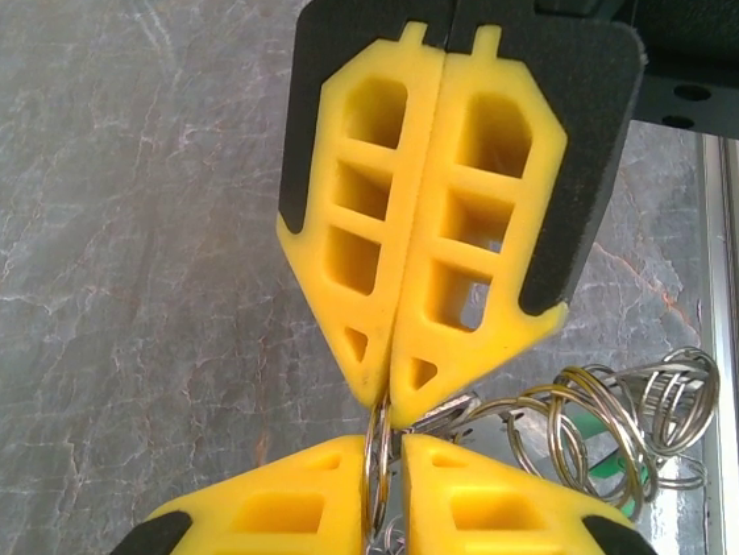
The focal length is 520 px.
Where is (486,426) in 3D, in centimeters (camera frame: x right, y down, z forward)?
(5.3, 6.7, 23.5)

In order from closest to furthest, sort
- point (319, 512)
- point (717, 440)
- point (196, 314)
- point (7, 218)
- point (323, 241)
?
point (319, 512), point (323, 241), point (717, 440), point (196, 314), point (7, 218)

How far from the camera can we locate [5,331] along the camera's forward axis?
292mm

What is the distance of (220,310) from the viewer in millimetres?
285

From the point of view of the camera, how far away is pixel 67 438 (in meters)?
0.255

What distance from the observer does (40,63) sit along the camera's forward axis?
17.01 inches

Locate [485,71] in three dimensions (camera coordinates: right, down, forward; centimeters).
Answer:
(1.7, -2.9, 7.3)

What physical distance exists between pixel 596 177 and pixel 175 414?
0.784 feet

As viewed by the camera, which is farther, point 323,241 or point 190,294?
point 190,294

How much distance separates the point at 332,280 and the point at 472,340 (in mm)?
27

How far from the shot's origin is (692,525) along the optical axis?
0.208m

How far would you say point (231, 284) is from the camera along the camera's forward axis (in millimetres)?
294

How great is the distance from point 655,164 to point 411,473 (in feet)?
0.998

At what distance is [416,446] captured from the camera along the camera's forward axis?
85mm

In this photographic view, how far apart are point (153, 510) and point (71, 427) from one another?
6.4 cm

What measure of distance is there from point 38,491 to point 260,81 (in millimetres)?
297

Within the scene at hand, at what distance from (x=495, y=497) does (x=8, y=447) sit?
27.2 centimetres

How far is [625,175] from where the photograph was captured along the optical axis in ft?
1.006

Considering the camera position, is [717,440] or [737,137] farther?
[717,440]

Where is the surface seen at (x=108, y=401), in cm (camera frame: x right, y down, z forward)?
(-13.1, 6.2, 26.3)

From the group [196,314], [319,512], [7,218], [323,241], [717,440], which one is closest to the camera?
[319,512]

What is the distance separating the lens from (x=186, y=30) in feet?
1.436
